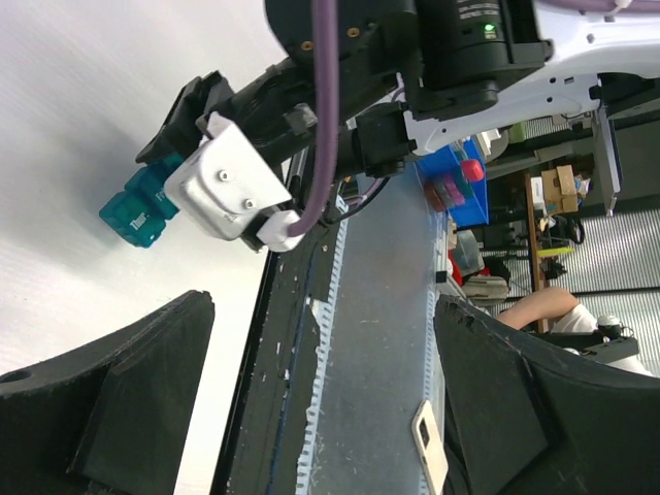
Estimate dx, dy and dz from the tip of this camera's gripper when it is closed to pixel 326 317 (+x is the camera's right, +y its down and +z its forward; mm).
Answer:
(-3, 72, 395)

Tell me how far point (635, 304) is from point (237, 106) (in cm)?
440.1

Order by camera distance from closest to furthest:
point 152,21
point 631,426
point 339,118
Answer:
point 631,426 < point 339,118 < point 152,21

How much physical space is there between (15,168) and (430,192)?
0.817 metres

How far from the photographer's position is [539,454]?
7.5 cm

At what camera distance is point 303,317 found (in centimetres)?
50.2

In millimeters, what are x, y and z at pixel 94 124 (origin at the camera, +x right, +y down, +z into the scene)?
(-187, -99, 316)

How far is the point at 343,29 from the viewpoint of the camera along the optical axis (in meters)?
0.181

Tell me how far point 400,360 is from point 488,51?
0.587 metres

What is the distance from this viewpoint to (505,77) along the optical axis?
9.19 inches

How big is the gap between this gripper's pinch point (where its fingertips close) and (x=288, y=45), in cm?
12.0

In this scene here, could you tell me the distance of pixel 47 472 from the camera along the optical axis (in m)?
0.066

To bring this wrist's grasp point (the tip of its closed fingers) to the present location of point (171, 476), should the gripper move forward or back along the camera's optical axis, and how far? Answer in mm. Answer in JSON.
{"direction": "back", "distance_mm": 38}

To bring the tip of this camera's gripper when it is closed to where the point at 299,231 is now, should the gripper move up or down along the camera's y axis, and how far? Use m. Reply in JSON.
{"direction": "up", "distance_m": 0.027}

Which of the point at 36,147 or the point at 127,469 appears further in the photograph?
the point at 36,147

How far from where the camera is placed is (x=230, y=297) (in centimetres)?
41.0

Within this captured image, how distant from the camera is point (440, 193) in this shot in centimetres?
94.4

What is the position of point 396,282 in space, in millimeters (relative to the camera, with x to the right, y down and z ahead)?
(121, 60, 749)

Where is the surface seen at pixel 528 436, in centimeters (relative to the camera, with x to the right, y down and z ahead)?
(3.9, 3.7, 7.9)

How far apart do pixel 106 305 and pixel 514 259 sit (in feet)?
12.910

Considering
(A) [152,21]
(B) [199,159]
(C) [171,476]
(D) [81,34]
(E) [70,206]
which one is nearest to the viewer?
(C) [171,476]

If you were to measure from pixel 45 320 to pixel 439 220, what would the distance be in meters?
0.900

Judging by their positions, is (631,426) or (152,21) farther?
(152,21)

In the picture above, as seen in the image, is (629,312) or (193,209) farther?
(629,312)

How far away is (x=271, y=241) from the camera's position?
20.8 centimetres

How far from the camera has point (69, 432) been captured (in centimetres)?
6.7

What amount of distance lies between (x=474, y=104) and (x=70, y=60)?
0.983 ft
